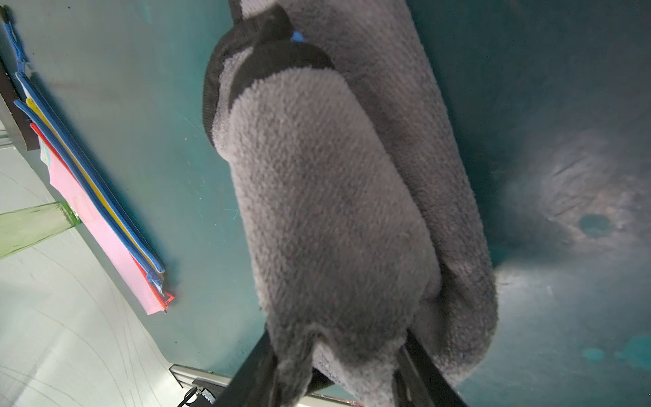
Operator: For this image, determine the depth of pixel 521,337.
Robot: 4.4 inches
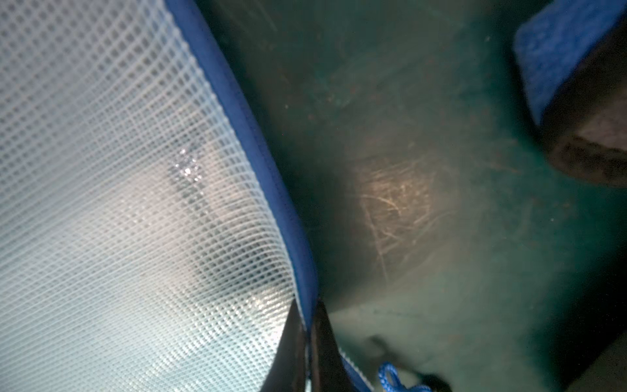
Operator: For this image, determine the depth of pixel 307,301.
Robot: 3.2 inches
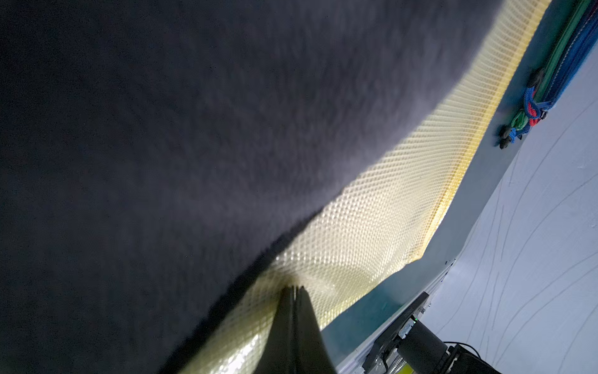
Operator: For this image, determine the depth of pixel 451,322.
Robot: 23.0 inches
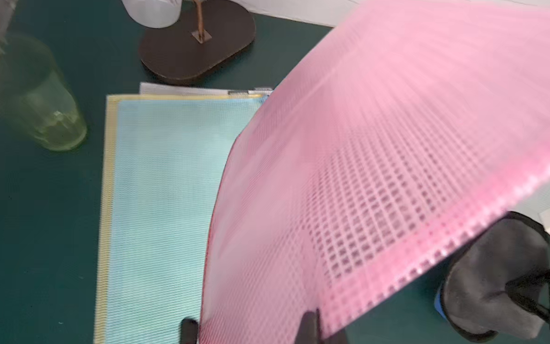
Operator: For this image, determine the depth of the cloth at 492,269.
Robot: 15.3 inches
